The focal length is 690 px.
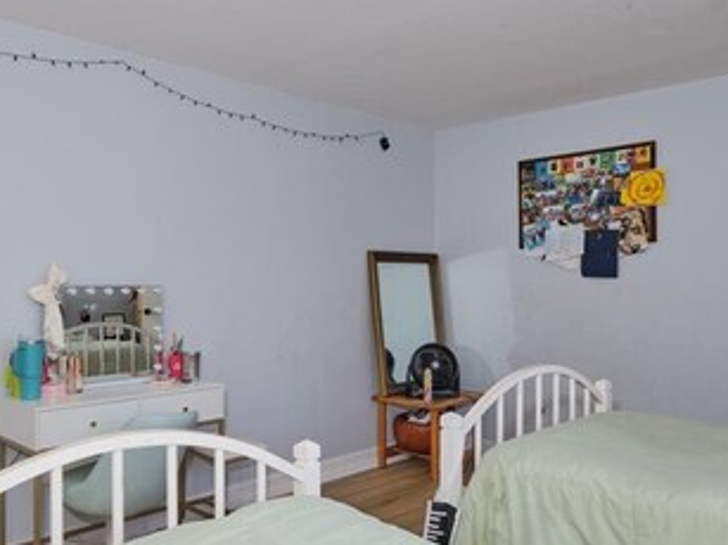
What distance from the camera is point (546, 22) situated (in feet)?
9.40

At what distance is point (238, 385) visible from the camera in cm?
369

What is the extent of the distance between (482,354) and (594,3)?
101 inches

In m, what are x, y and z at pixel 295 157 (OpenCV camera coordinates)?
(-0.40, -0.67, 4.02)

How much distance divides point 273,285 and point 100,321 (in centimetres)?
104

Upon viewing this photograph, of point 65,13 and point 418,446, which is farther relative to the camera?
point 418,446

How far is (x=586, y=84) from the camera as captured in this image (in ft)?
12.3

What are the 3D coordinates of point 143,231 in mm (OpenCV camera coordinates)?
(-1057, -198, 3321)

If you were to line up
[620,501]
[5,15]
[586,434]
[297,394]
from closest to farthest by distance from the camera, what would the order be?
1. [620,501]
2. [586,434]
3. [5,15]
4. [297,394]

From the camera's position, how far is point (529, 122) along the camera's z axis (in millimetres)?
4394

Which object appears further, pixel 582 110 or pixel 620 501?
pixel 582 110

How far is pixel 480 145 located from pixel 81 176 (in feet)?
8.53

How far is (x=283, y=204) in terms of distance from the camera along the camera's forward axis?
3.96 metres

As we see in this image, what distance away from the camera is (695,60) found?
334 cm

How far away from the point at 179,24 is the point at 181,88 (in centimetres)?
61

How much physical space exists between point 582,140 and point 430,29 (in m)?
1.59

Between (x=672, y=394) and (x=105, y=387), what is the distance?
9.60 feet

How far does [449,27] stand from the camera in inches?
115

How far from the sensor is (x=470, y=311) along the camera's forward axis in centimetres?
473

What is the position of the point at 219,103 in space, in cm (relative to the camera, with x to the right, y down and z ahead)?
(-76, -89, 365)

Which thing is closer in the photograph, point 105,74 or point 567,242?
point 105,74

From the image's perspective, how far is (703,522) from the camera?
6.03 feet

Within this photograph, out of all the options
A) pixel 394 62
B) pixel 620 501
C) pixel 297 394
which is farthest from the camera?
pixel 297 394
